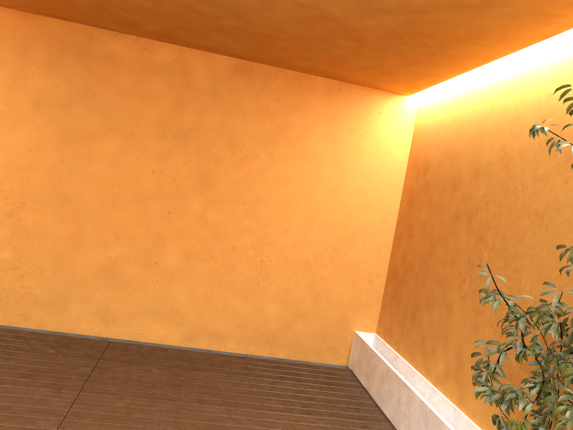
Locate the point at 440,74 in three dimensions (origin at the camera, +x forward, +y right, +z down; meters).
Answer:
(4.33, 1.34, -1.23)

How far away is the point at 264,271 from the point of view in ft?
17.1

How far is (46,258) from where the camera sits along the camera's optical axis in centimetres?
486

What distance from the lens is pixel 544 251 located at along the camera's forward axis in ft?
9.98

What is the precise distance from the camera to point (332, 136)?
17.1 ft

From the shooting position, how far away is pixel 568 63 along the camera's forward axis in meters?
3.12

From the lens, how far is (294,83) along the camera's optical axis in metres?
5.13

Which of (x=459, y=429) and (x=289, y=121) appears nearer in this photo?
(x=459, y=429)

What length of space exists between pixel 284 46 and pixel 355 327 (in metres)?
3.01

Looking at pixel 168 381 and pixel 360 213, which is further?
pixel 360 213

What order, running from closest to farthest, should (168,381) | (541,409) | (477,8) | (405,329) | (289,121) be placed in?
(541,409), (477,8), (168,381), (405,329), (289,121)

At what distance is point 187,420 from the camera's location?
3.58m

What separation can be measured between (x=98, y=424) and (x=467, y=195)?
3.23m

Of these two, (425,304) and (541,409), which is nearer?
(541,409)

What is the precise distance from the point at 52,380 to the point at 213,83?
3.04 m

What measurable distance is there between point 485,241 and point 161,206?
3.05 m

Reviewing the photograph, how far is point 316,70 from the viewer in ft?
16.3

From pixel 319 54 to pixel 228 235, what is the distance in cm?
200

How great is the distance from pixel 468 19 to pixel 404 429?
3.02 metres

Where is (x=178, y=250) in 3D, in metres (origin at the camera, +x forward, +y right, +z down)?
(5.06, -1.10, 0.36)

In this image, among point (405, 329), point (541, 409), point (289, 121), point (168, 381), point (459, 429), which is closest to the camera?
point (541, 409)

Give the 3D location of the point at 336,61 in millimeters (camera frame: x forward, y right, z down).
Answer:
(4514, 456, -1392)

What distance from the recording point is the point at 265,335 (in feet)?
17.3
